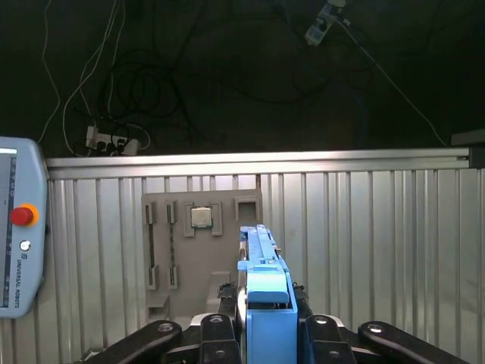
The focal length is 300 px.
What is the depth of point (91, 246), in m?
0.518
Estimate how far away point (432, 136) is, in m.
1.363
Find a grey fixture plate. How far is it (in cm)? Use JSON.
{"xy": [201, 262], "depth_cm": 51.6}
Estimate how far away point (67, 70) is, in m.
1.324
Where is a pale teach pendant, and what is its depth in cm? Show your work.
Position in the image: (20, 234)
Opposite edges: (23, 138), (23, 315)
Span in the image = 315 - 138 = 177 px
Actual span ≈ 28.8 cm
Depth = focal length × actual span / span in the image = 300 × 28.8 / 177 = 48.8 cm
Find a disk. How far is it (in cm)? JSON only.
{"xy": [264, 277], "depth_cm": 13.2}
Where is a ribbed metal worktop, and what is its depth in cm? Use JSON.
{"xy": [380, 243], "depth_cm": 53.1}
